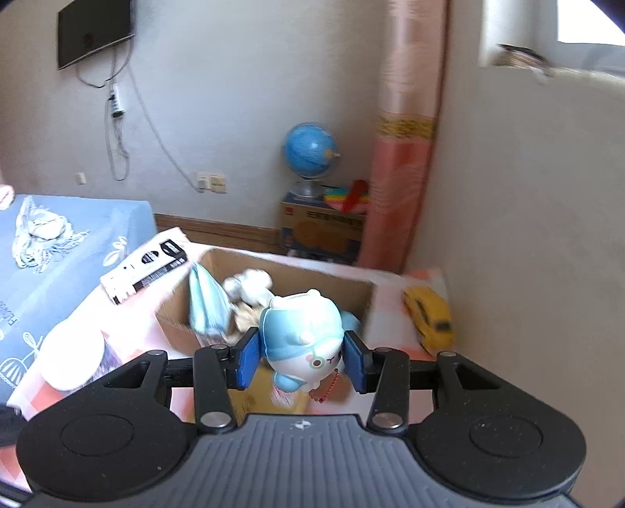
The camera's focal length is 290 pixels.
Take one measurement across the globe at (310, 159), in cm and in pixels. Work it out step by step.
Real size ≈ 18.9 cm
Opposite edges: (288, 164), (338, 153)
Size in the image = √((338 − 288)² + (164 − 153)²) = 51 px
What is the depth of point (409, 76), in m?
0.566
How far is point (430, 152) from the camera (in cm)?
69.1
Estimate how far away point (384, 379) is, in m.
0.076
